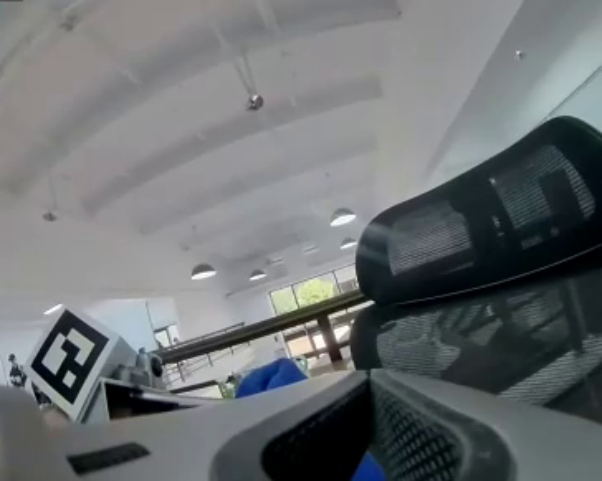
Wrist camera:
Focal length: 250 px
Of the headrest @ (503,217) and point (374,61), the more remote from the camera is point (374,61).
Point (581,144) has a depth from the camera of 13 centimeters.
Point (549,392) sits 16 centimeters from the camera.
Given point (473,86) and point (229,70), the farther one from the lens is point (229,70).
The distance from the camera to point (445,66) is 166 centimeters.
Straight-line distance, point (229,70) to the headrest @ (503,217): 321 centimeters.
